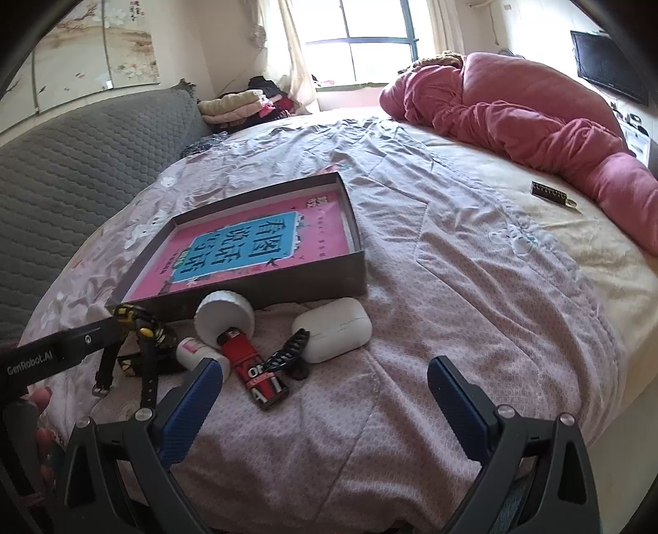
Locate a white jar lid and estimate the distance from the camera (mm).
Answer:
(224, 316), 190 mm

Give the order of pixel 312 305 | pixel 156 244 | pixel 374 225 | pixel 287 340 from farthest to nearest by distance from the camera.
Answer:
pixel 156 244
pixel 374 225
pixel 312 305
pixel 287 340

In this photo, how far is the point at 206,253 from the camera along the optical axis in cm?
30.7

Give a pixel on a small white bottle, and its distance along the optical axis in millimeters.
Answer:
(193, 351), 175 millimeters

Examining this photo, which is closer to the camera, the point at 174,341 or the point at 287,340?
the point at 287,340

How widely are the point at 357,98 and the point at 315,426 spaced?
3.057m

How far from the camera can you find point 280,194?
37.5cm

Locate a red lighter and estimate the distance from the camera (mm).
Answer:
[253, 371], 169 mm

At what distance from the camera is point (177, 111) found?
111.6 cm

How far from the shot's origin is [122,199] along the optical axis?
0.750 metres

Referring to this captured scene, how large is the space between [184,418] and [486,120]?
808 mm

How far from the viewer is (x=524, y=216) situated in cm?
25.8

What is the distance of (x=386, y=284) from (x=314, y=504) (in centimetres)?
17.5

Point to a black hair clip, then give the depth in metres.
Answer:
(287, 353), 0.169 metres

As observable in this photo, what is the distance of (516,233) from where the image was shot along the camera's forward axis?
23.0cm

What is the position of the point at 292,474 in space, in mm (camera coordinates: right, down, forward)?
(-20, 109, 117)

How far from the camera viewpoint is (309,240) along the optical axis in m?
0.276

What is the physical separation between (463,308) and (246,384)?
174mm

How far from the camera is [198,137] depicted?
135.1cm

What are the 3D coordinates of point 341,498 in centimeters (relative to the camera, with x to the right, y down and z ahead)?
(0.9, 11.7, 10.4)

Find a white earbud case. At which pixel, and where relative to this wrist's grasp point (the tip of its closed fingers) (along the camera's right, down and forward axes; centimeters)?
(333, 335), offset (0.4, -0.3, 4.8)

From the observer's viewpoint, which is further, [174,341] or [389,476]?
[174,341]
